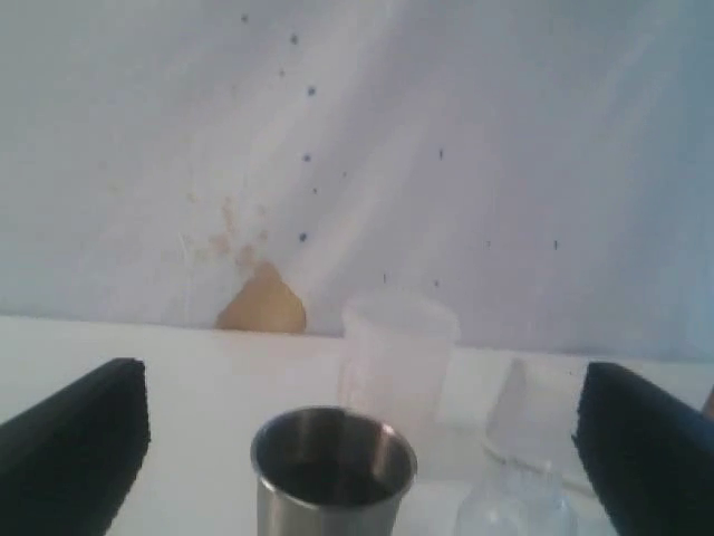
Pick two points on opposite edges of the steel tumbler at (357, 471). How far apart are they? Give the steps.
Physical size ~ 8.4 cm
Edges: (254, 471), (416, 471)
Size in pixels = 416 - 254 = 162 px
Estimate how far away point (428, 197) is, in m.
0.669
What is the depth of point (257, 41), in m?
0.578
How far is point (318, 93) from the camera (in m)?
0.606
